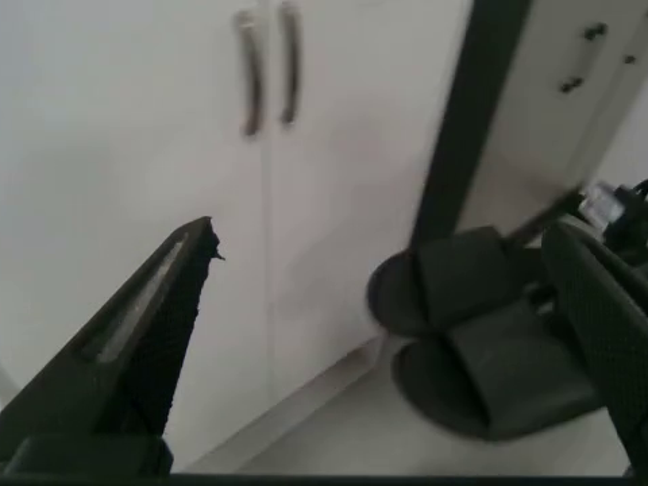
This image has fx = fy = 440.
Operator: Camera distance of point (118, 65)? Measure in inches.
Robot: 8.3 inches
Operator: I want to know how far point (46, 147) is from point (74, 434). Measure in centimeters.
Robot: 17.7 centimeters
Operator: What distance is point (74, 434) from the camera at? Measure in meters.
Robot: 0.068 meters
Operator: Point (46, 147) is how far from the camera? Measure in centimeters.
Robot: 20.5 centimeters
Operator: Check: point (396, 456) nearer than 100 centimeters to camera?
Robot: Yes
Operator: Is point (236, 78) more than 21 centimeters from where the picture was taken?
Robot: Yes
